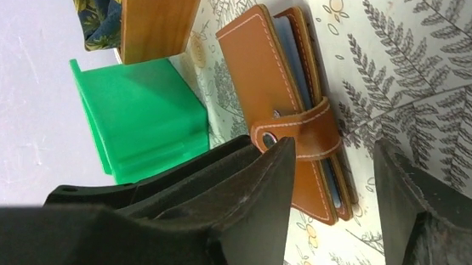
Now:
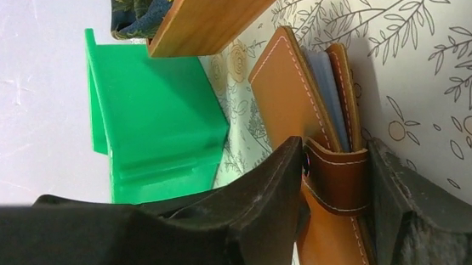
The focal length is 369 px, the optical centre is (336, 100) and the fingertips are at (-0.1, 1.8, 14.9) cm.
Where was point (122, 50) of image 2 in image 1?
[104, 71]
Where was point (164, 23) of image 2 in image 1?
[122, 24]
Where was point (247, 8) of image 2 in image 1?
out of view
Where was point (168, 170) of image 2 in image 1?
[161, 156]
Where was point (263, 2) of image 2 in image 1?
out of view
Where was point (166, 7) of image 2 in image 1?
[118, 9]
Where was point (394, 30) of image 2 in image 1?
out of view
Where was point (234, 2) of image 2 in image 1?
out of view
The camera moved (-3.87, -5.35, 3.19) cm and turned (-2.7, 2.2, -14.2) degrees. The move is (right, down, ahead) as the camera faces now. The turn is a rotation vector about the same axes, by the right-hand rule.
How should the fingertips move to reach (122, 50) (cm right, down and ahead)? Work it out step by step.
Match in image 1: (104, 71)
Lens distortion: small
Without the rotation = (104, 71) rotated by (2.7, -2.2, 14.2) degrees = (99, -7)
Parallax in y = -7 − 50 = -57 px
Pixels from centre = -7 − 100 = -107 px
Depth = (focal length × move down − pixels from centre × move ahead) / parallax = (369 × (-5.35) − (-107) × 3.19) / (-57) = (-1974.15 − (-341.33)) / (-57) = -1632.82 / (-57) = 28.6 cm
Right of the camera = (x − centre x) × depth / focal length = (122 − 336) × 28.6 / 369 = -16.6 cm
Down from the camera = (y − centre y) × depth / focal length = (50 − 100) × 28.6 / 369 = -3.9 cm
From the fingertips = (right, down, depth) − fingertips = (-16.6, -3.9, 28.6) − (-0.1, 1.8, 14.9) = (-16.5, -5.7, 13.7) cm
Is that point where the fingertips would close? no
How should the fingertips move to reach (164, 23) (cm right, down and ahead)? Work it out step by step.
Match in image 1: (122, 24)
Lens distortion: small
Without the rotation = (122, 24) rotated by (2.7, -2.2, 14.2) degrees = (128, -50)
Parallax in y = -50 − 23 = -73 px
Pixels from centre = -50 − 100 = -150 px
Depth = (focal length × move down − pixels from centre × move ahead) / parallax = (369 × (-5.35) − (-150) × 3.19) / (-73) = (-1974.15 − (-478.5)) / (-73) = -1495.65 / (-73) = 20.5 cm
Right of the camera = (x − centre x) × depth / focal length = (164 − 336) × 20.5 / 369 = -9.6 cm
Down from the camera = (y − centre y) × depth / focal length = (23 − 100) × 20.5 / 369 = -4.3 cm
From the fingertips = (right, down, depth) − fingertips = (-9.6, -4.3, 20.5) − (-0.1, 1.8, 14.9) = (-9.5, -6.1, 5.6) cm
Is that point where the fingertips would close? no
